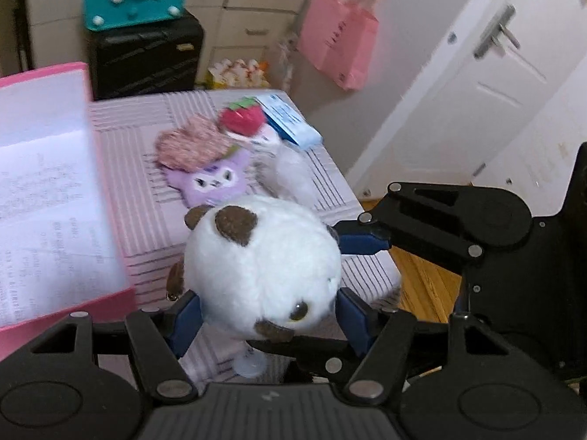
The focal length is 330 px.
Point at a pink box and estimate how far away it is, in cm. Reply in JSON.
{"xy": [14, 234], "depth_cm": 27.7}
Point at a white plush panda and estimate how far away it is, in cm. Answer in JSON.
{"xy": [260, 264], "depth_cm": 12.0}
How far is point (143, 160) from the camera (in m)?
0.388
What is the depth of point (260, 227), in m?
0.124
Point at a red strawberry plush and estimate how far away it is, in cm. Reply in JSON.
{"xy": [243, 118], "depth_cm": 41.1}
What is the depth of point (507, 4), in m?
0.569
